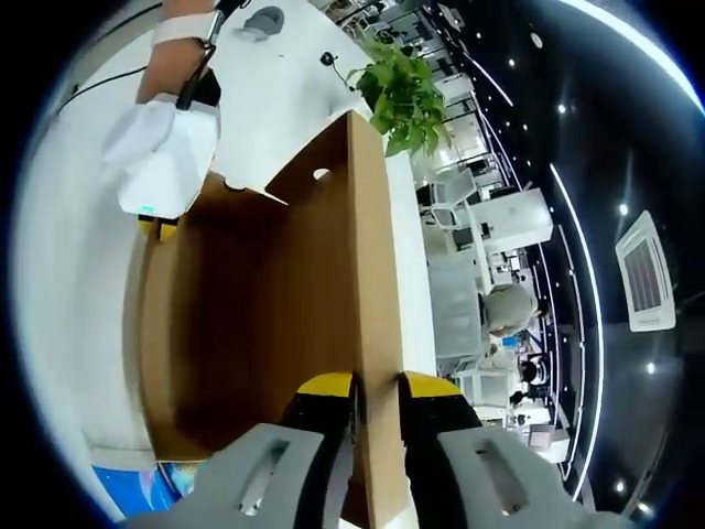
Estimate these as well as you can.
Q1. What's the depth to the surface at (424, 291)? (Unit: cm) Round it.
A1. Estimated at 88 cm.

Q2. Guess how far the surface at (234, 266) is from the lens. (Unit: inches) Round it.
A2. About 11 in.

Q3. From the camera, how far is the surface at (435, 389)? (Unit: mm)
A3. About 85 mm.

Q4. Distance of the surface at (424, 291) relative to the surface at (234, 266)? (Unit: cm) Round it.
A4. Looks like 73 cm.

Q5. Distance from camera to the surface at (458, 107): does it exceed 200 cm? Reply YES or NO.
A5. YES

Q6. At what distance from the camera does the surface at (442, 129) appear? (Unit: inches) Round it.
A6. 21 in, roughly.

